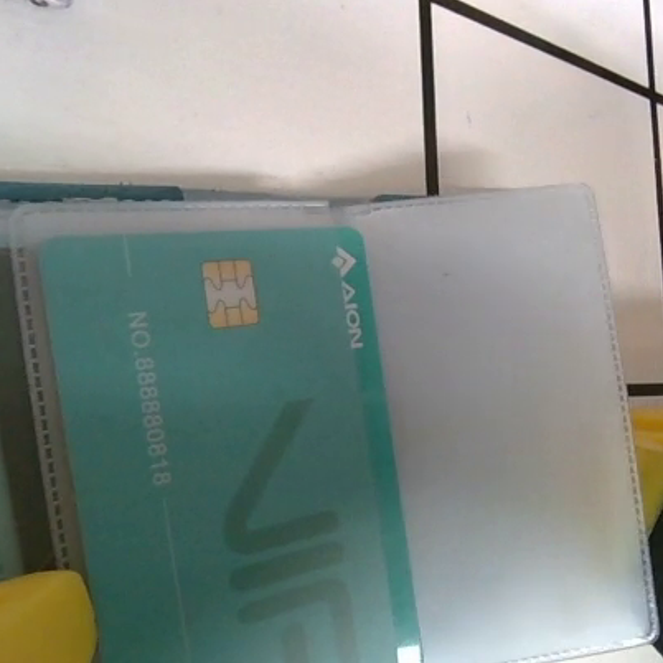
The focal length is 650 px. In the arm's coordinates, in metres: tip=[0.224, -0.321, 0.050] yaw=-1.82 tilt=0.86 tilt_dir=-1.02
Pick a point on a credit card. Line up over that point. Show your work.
Credit card: pixel (206, 495)
Going straight down, the gripper lands at: (331, 580)
Error right in the picture ≈ -0.021 m
Error up in the picture ≈ 0.015 m
Picture right, in the arm's axes = (cos(yaw), sin(yaw)) = (cos(-1.82), sin(-1.82)) = (-0.247, -0.969)
Picture up, in the arm's axes = (-sin(yaw), cos(yaw)) = (0.969, -0.247)
Move = error right × picture right + error up × picture up = -0.021 × (-0.247, -0.969) + 0.015 × (0.969, -0.247) = (0.020, 0.017) m
Target = tip + move = (0.224, -0.321) + (0.020, 0.017) = (0.244, -0.304) m
Length of the move = √(0.020² + 0.017²) = 0.026 m
Lined up before moving (within 0.02 m)? 0.026 ≥ 0.02, so no
